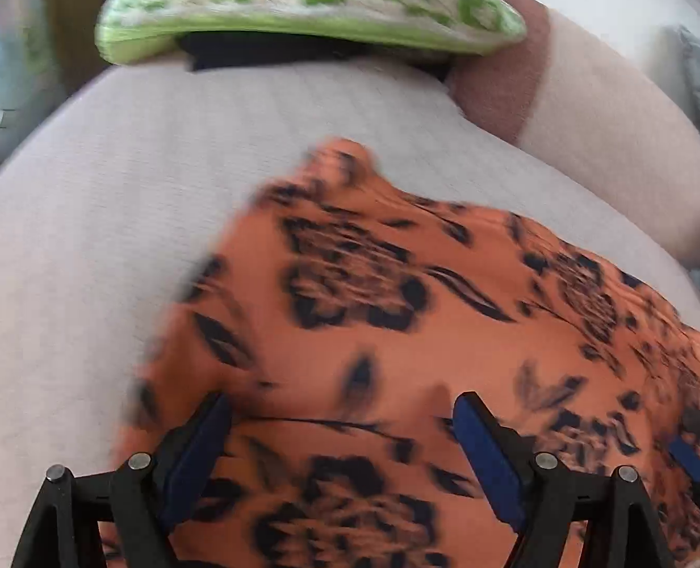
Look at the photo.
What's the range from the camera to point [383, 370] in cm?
11.4 cm.

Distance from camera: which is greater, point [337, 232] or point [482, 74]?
Point [482, 74].

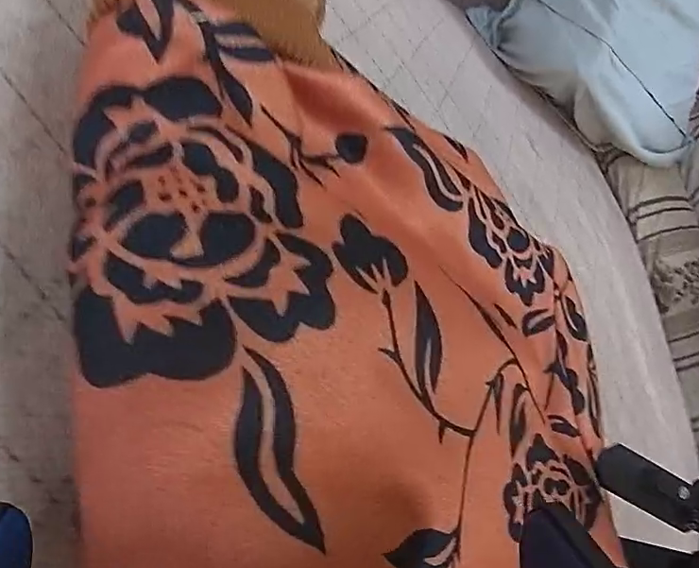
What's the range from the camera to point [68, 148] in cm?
15.2 cm.

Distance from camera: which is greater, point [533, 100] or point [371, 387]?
Point [533, 100].

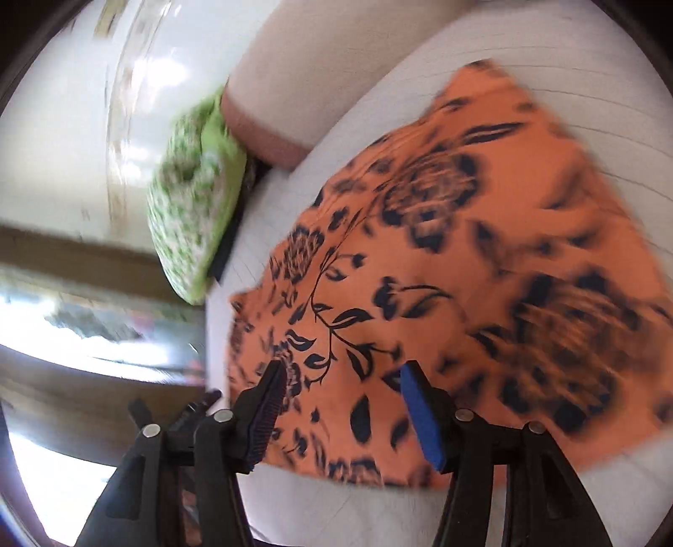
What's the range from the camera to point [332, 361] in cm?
18.2 cm.

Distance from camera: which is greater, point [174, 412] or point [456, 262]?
Point [174, 412].

